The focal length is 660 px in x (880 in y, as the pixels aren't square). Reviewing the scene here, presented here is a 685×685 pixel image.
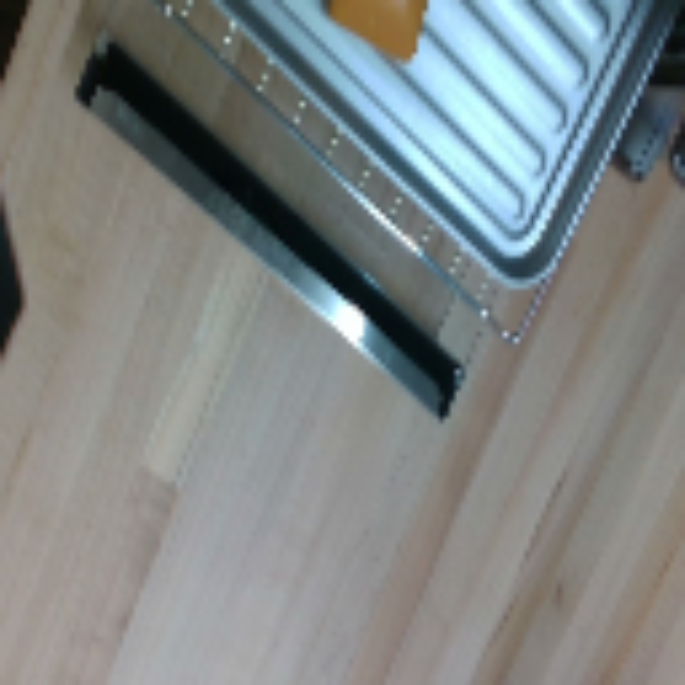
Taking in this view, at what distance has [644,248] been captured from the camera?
0.52m

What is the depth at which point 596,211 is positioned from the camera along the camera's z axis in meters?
0.51

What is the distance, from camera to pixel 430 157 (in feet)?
1.26

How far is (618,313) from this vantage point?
528 mm

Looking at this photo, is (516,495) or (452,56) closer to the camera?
(452,56)

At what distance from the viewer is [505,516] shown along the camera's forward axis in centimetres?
54.4

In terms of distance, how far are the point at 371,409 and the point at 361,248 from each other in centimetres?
9.4

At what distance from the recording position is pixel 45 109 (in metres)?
0.42

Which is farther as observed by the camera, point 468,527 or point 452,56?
point 468,527

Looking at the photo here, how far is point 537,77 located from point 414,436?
22.3cm

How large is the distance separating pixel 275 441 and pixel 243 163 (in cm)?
15.5

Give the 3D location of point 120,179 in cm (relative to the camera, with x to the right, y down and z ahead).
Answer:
(-14.8, -8.0, 44.1)

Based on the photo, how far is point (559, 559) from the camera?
56.1 cm

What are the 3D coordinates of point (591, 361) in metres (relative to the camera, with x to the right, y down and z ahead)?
(0.198, 0.012, 0.532)

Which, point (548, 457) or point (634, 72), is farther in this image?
point (548, 457)

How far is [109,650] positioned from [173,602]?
0.06 meters

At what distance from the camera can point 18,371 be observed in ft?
1.49
